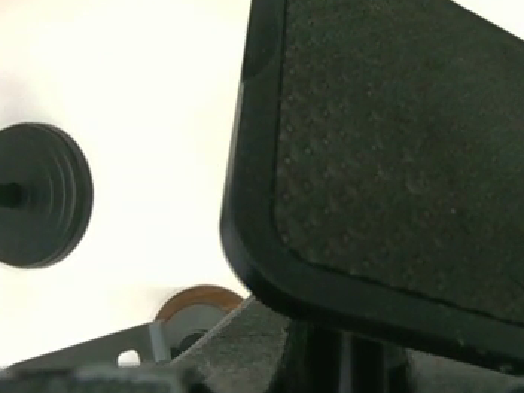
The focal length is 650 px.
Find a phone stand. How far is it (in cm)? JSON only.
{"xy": [30, 221], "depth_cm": 48.1}
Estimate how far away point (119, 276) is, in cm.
47.3
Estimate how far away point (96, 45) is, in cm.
48.6
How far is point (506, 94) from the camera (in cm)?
9.8
